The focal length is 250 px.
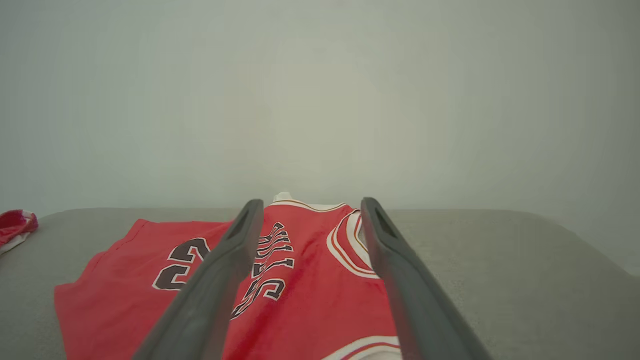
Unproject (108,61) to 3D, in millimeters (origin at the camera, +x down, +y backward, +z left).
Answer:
(-321, -542, 504)

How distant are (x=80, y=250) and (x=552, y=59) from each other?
2.946ft

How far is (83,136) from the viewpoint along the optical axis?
620mm

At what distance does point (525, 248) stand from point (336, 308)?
278 millimetres

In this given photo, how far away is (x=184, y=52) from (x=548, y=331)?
742 millimetres

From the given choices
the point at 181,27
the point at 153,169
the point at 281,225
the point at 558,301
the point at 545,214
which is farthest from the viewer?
the point at 153,169

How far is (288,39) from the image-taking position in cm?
49.0

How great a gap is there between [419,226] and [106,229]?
544 mm

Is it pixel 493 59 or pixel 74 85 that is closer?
pixel 493 59

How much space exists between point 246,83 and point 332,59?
0.194 metres

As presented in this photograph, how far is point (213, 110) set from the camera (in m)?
0.560

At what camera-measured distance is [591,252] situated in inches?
12.49

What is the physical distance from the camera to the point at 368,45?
1.575ft

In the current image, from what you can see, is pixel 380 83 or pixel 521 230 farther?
pixel 380 83

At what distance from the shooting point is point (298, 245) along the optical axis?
316 millimetres

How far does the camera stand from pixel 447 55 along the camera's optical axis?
1.543 feet

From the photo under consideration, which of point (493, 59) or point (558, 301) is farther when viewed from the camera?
point (493, 59)

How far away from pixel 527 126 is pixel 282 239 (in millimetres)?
553

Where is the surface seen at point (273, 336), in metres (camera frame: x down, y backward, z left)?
(0.121, -0.211, 0.043)

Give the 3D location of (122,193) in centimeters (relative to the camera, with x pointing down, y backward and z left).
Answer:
(-1.5, -67.4, 57.3)

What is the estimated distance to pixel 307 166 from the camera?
0.588 meters

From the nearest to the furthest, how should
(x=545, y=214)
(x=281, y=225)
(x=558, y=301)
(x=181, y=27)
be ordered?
(x=558, y=301), (x=281, y=225), (x=181, y=27), (x=545, y=214)

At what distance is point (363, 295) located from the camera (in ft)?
0.831
